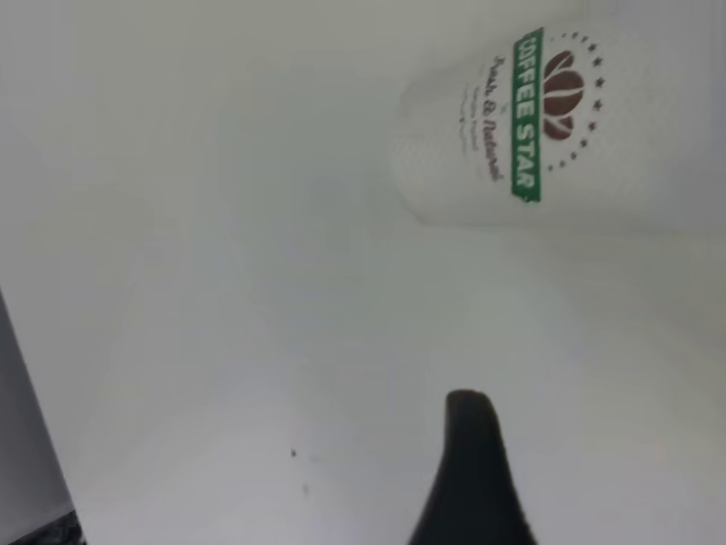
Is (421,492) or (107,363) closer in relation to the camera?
(421,492)

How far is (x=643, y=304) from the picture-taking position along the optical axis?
0.29 metres

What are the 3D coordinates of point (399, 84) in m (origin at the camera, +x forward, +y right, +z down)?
(0.326, 0.014, -0.092)

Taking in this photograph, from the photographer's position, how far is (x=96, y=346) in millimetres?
465

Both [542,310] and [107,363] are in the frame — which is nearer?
[542,310]

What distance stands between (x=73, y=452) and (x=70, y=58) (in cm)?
26.8

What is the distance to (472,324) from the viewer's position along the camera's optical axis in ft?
1.07

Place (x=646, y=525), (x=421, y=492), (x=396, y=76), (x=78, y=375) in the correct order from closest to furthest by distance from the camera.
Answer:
(x=646, y=525) < (x=396, y=76) < (x=421, y=492) < (x=78, y=375)

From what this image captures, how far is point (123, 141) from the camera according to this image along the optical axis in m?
0.42

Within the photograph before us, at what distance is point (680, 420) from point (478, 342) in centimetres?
9.0

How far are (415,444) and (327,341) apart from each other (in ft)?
0.23

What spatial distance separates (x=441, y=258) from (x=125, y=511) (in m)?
0.30

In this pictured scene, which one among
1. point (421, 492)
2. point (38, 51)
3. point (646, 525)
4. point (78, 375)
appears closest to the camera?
point (646, 525)

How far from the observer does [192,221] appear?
15.94 inches

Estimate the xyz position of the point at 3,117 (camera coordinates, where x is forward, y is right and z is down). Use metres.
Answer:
(0.477, -0.249, -0.111)

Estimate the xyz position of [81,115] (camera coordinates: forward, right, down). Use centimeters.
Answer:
(43.8, -18.1, -10.4)

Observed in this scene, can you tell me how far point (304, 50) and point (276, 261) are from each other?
0.11 metres

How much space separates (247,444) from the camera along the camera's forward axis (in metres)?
0.41

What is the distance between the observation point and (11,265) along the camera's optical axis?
500 mm

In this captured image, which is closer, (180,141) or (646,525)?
(646,525)

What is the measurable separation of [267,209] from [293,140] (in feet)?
0.13

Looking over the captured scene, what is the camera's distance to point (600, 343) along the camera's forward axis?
0.30 m

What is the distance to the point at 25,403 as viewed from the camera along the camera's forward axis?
0.57 meters
